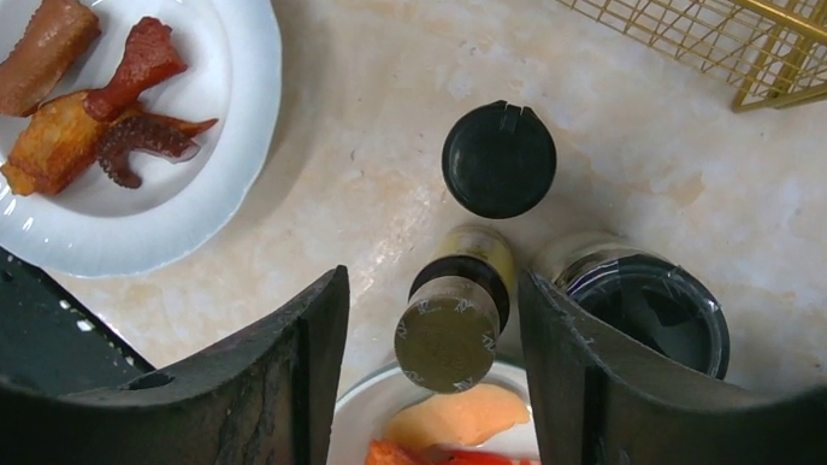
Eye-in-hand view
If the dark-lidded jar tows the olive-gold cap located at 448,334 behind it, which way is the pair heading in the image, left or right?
right

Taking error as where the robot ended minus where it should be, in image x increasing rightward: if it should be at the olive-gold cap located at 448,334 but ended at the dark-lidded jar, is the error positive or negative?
positive

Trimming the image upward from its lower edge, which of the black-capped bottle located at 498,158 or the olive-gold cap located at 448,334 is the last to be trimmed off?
the black-capped bottle

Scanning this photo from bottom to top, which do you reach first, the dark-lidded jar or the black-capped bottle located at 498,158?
the dark-lidded jar

